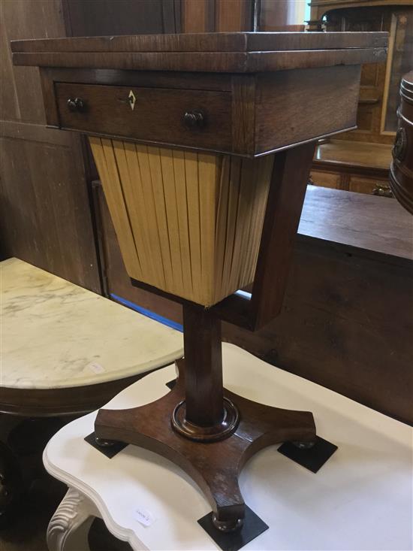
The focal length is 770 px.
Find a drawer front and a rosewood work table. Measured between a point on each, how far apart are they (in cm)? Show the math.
Drawer front: pixel (148, 114), depth: about 113.2 cm
Rosewood work table: pixel (207, 205), depth: about 116.5 cm
Gap across the image: about 15.7 cm
Depth gap = 116.5 - 113.2 = 3.3 cm
Straight-line distance = sqrt(gap across the image^2 + depth gap^2) = sqrt(15.7^2 + 3.3^2) = 16.0 cm
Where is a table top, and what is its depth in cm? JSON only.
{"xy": [206, 50], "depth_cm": 102.0}
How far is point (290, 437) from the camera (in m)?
1.44
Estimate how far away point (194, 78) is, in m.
1.06
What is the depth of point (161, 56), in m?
1.06
